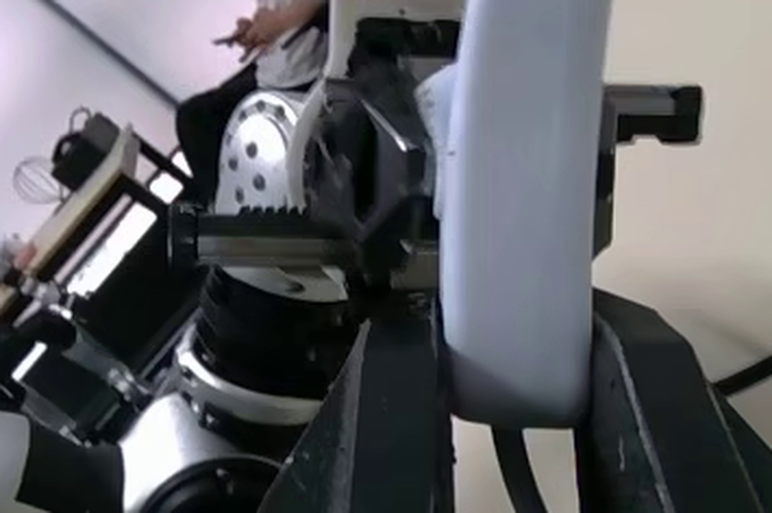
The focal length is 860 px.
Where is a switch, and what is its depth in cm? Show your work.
Location: (527, 131)
Edges: (447, 135), (599, 147)
Span in pixels = sqrt((599 - 447)^2 + (147 - 135)^2) = 152 px
True span: about 1.4 cm
Depth = focal length * true span / span in pixels = 860 * 1.4 / 152 = 7.9 cm
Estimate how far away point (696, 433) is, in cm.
6.7
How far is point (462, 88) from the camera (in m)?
0.08
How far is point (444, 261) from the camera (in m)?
0.08
